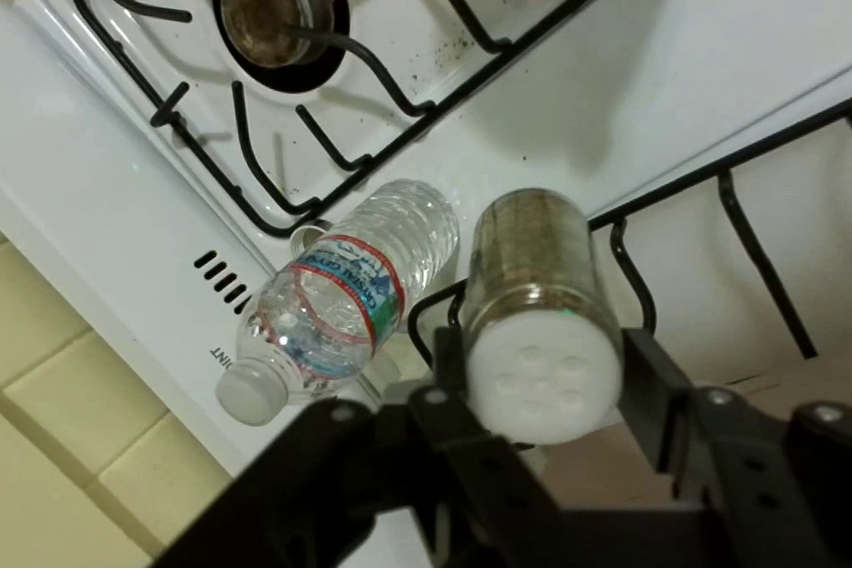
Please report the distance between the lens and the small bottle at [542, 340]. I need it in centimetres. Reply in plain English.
The small bottle at [542, 340] sits 14.7 centimetres from the camera.
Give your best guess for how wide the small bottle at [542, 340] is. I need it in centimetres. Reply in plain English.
Width-wise, the small bottle at [542, 340] comes in at 3.7 centimetres.
